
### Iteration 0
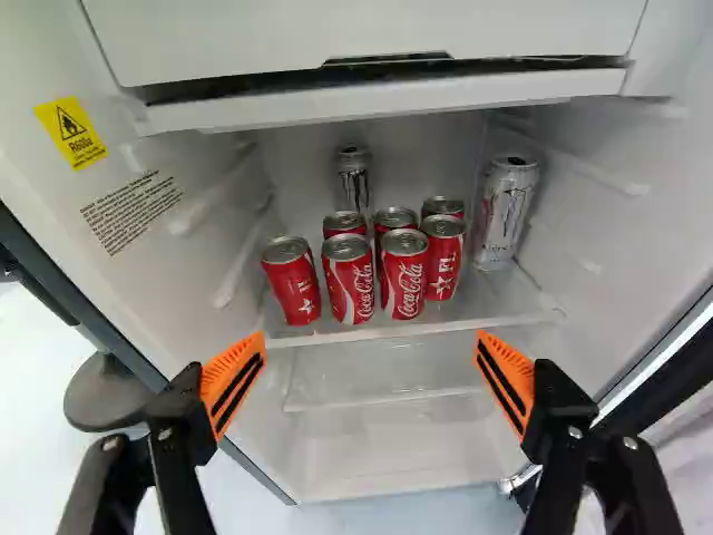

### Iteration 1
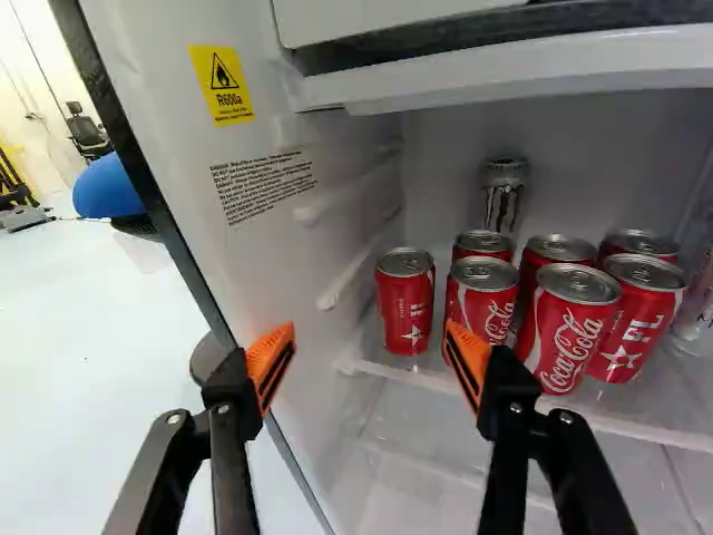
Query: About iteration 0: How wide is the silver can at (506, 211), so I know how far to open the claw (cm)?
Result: Around 5.5 cm across.
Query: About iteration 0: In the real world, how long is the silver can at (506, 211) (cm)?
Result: It's about 15.5 cm long.
